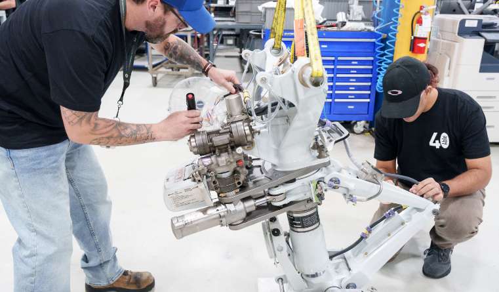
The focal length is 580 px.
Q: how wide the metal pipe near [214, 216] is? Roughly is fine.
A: 7 centimetres
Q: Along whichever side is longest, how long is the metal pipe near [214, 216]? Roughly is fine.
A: 34 centimetres
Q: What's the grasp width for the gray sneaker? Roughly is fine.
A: 12 centimetres
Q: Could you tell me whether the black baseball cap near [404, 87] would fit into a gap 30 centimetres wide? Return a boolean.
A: True
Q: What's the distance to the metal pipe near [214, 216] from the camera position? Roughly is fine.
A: 199 centimetres
